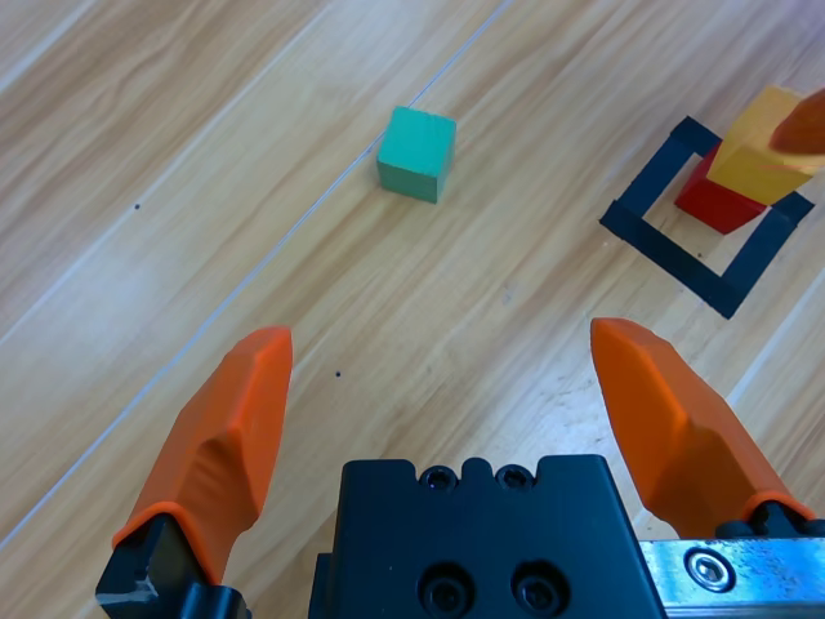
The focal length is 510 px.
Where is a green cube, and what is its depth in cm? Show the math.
Position in the image: (417, 151)
Edges: (404, 193), (427, 114)
Size in the image = √((427 - 404)² + (193 - 114)²) = 82 px
True size ≈ 5.2 cm
Distance = focal length · true size / size in the image = 510 · 5.2 / 82 = 32.3 cm
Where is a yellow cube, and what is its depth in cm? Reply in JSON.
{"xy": [763, 174], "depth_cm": 27.1}
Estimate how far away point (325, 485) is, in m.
0.314
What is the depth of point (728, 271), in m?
0.328
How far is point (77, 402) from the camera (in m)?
0.330
